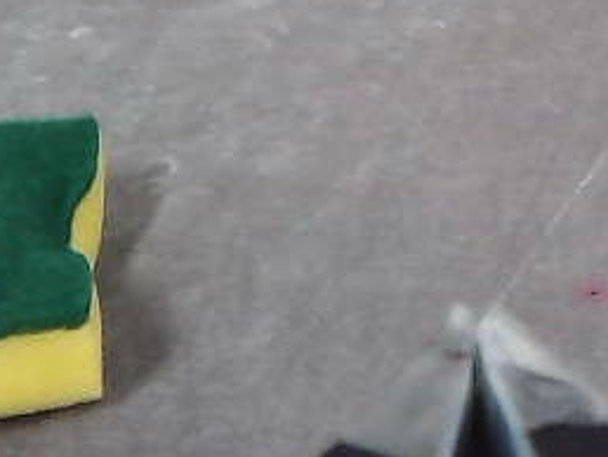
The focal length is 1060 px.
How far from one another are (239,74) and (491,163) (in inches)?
4.84

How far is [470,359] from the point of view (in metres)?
0.116

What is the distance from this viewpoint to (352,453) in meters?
0.096

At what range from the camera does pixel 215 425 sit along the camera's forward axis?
0.291 m

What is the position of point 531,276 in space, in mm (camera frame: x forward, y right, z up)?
(314, 68, -15)

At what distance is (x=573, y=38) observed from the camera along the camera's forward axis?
0.419m

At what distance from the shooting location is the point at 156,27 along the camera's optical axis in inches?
18.78

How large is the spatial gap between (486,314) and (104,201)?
144 mm

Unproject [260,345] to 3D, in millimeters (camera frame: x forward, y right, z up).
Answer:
(311, -12, -33)

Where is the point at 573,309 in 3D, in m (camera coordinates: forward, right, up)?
(0.301, 0.077, -0.024)

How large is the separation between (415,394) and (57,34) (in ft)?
1.333

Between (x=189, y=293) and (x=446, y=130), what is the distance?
0.111 meters

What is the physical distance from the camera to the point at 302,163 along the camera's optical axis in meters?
0.378

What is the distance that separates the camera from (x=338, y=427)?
11.15 inches

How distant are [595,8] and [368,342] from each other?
210mm

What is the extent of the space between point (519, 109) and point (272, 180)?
0.094m

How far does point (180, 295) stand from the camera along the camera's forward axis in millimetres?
334

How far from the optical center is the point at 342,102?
1.334 ft
